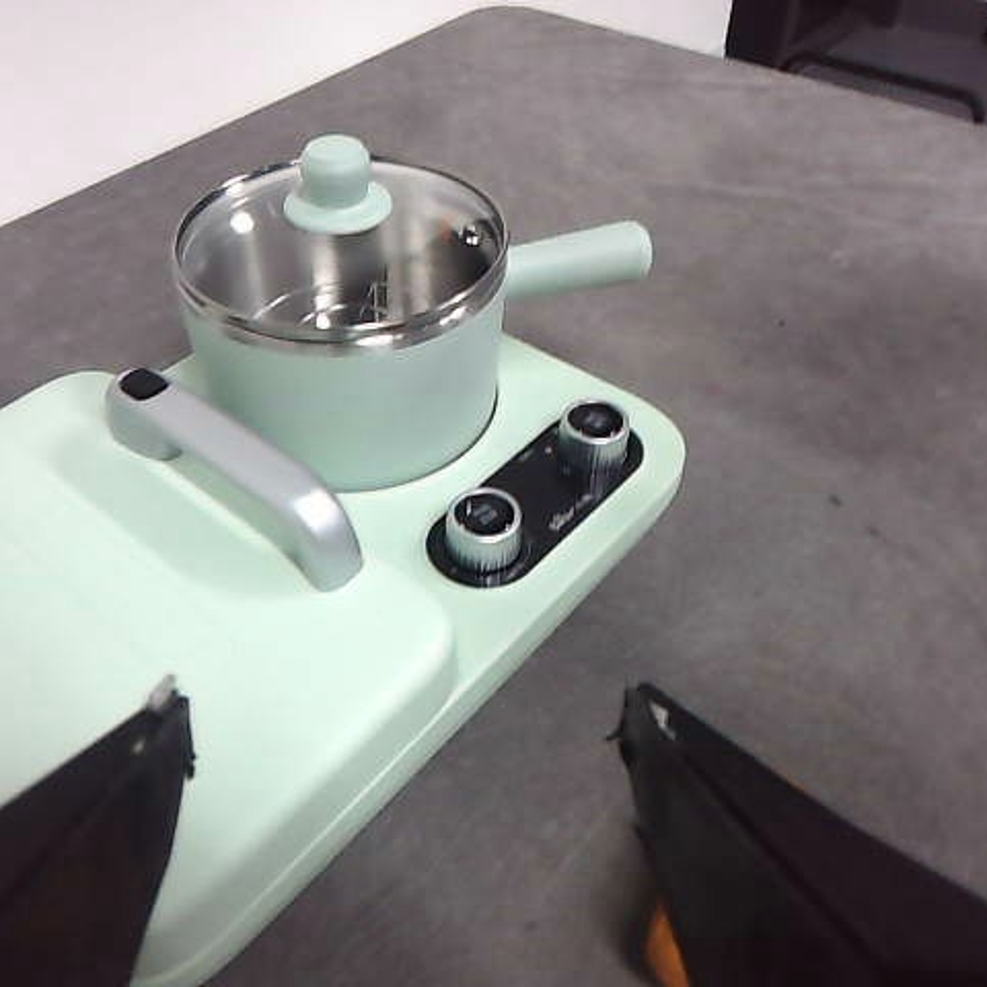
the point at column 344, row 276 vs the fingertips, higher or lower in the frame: higher
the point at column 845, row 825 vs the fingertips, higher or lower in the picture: lower
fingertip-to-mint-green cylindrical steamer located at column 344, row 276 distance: 34.5 centimeters
